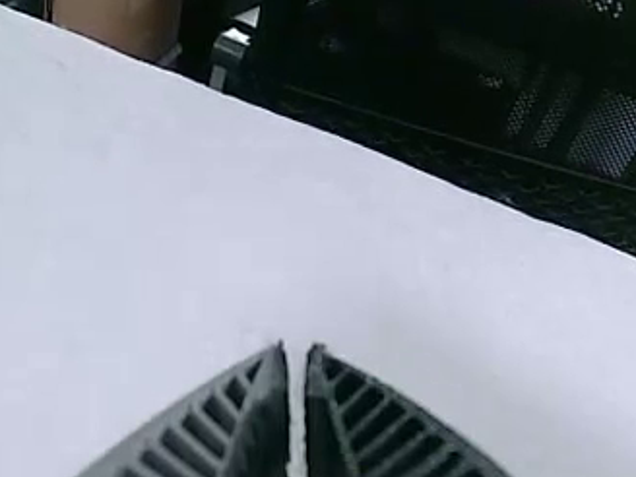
| point (31, 293) depth | 276 mm |
| point (460, 161) depth | 664 mm |
| distance camera to point (16, 202) | 308 mm |
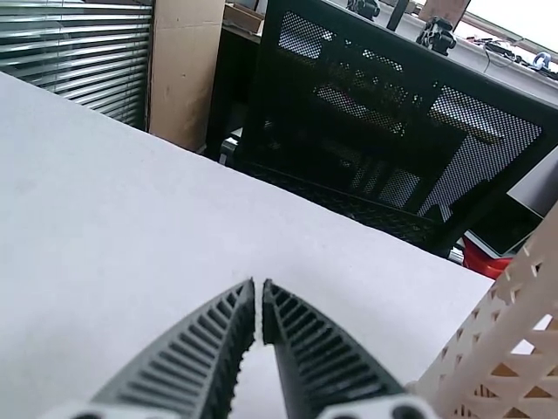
| point (302, 72) depth | 562 mm |
| point (60, 127) depth | 366 mm |
| distance camera to point (409, 135) | 567 mm |
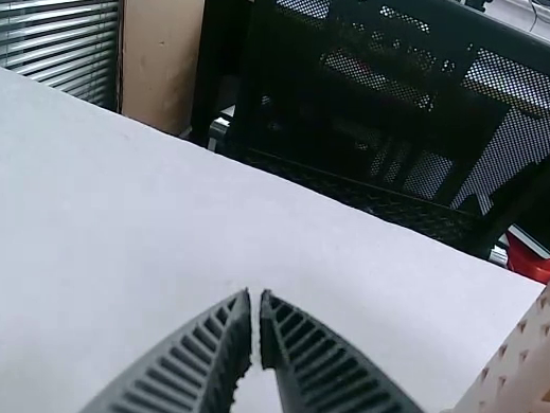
| point (29, 356) depth | 211 mm |
| point (491, 68) depth | 501 mm |
| distance camera to point (488, 73) | 506 mm |
